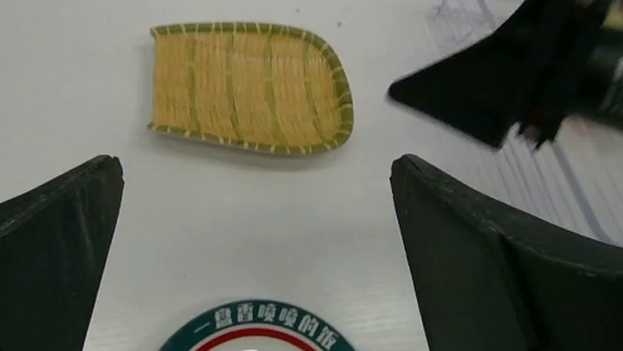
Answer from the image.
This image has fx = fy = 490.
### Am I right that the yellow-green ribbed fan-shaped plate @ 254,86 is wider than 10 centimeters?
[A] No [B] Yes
[B]

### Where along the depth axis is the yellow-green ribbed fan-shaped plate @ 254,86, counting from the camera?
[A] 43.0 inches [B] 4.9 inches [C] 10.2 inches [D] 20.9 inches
[D]

